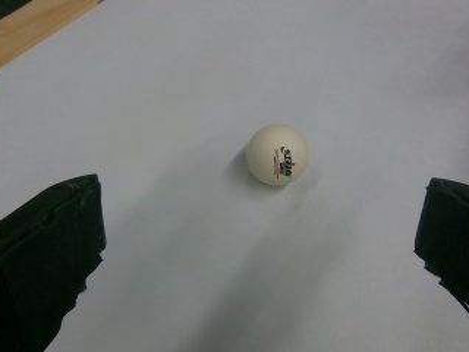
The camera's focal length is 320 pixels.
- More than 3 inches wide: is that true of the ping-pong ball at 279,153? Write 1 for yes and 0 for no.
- 0
